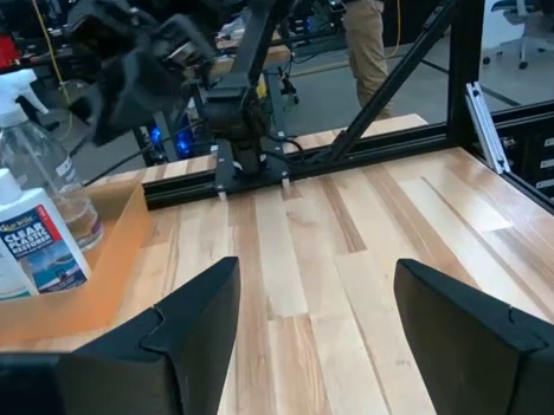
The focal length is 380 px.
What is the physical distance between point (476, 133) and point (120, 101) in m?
0.553

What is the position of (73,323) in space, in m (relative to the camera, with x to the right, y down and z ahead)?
(-0.226, 0.129, 0.429)

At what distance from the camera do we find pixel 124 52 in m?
0.391

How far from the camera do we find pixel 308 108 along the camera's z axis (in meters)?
3.494

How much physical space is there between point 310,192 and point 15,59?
4240 mm

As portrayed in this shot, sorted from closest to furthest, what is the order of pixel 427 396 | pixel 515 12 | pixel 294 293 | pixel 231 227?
pixel 427 396 → pixel 294 293 → pixel 231 227 → pixel 515 12

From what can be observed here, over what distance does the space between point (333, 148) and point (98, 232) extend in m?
0.399

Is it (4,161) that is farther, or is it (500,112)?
(500,112)

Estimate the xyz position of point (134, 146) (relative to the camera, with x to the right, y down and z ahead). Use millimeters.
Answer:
(-1231, -531, 3349)

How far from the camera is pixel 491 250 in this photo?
430 mm

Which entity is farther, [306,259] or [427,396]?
[306,259]

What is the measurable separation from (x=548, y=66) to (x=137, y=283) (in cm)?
412.5

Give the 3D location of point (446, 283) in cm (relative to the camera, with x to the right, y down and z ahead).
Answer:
(3.9, 1.7, 8.6)

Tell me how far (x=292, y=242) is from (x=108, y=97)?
10.85 inches

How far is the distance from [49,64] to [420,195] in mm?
4647

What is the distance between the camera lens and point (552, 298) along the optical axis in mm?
358

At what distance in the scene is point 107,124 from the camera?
0.362 metres

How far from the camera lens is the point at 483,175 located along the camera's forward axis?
1.854ft

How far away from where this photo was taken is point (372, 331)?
366 millimetres

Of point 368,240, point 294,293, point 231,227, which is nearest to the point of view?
point 294,293

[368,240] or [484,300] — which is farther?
[368,240]

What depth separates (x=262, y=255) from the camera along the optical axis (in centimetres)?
50.0

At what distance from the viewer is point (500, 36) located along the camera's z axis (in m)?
3.804
